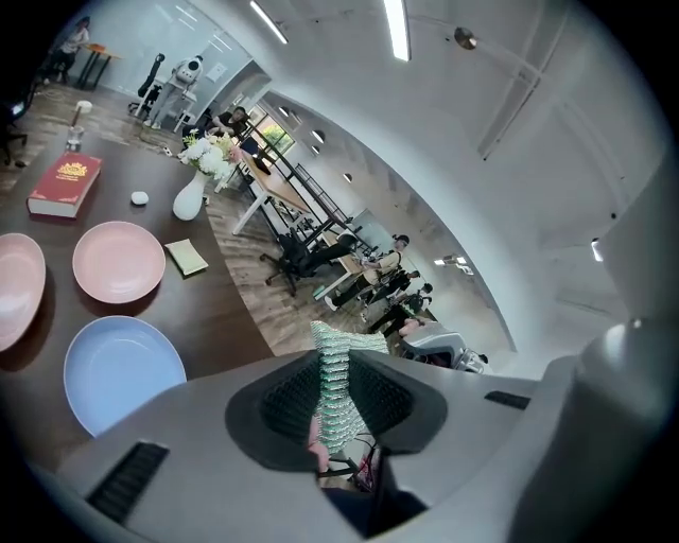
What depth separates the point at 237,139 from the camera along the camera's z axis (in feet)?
8.611

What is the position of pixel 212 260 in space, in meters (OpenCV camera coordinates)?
(-0.440, -0.051, 0.485)

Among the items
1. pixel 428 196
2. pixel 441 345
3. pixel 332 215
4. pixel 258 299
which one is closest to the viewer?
pixel 441 345

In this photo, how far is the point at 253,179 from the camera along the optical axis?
8.783ft

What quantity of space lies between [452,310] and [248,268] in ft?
17.126

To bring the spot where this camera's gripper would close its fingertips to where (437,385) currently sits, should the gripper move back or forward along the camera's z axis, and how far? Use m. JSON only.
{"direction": "back", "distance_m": 0.053}

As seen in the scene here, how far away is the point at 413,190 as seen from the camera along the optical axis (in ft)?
6.785

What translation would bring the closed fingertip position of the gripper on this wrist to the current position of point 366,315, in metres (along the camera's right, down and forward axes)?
(0.745, 0.991, 3.856)

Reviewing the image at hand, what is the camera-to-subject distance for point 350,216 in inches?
176.34

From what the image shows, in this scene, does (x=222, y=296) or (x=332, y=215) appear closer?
(x=222, y=296)

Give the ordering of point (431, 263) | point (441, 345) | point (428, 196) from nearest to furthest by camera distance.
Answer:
point (441, 345), point (428, 196), point (431, 263)

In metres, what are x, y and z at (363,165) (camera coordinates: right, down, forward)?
(0.774, -3.185, 4.135)

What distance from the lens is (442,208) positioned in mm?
1918

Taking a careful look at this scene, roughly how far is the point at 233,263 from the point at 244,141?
2.592m

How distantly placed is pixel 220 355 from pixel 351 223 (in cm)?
482.6

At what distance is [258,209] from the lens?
2.691m

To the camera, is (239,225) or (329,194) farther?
(329,194)

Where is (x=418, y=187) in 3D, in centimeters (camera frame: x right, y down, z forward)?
(117.5, -126.2, 199.8)

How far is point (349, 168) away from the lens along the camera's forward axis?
4.255 metres

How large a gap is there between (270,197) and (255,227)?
0.971 meters

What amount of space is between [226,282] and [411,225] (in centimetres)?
481.3

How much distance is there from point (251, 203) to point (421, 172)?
2.885m

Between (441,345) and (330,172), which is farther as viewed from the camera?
(330,172)

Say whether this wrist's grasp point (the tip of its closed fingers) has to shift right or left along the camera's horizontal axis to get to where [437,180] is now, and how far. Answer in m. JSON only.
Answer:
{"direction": "right", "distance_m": 1.441}

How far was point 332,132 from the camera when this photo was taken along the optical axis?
11.941ft

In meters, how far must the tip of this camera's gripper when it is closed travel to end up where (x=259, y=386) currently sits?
0.065

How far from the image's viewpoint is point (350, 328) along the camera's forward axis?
285.0 cm
